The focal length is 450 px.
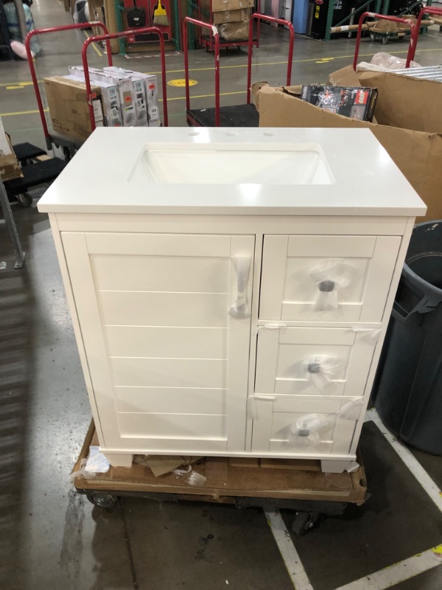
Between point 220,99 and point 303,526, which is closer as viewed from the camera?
point 303,526

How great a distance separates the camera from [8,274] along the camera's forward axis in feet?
8.93

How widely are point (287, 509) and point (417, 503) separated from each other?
46 centimetres

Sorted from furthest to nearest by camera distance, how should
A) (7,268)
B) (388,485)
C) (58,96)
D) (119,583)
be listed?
1. (58,96)
2. (7,268)
3. (388,485)
4. (119,583)

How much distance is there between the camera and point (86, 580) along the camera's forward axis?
136 centimetres

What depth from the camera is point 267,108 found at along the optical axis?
92.4 inches

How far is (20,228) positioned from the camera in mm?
3199

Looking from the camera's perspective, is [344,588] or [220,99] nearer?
[344,588]

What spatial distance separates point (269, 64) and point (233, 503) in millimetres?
7265

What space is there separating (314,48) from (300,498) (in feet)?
28.9

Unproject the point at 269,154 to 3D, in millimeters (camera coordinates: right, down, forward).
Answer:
(149, -426, 1360)

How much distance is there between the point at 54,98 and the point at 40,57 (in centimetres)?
484

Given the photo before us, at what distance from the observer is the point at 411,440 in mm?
1723

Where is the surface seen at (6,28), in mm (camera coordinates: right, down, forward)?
(-3467, -4315, 7266)

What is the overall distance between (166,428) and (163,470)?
156mm

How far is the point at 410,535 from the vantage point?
1.47 metres

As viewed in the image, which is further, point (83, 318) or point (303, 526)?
point (303, 526)

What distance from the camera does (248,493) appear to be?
4.50 ft

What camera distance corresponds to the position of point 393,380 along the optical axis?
5.60 feet

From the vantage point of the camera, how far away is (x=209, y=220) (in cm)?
99

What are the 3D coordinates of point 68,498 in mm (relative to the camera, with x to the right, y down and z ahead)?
(-537, 713, 1575)

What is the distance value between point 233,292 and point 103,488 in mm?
798

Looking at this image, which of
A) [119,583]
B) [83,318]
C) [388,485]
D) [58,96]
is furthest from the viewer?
[58,96]
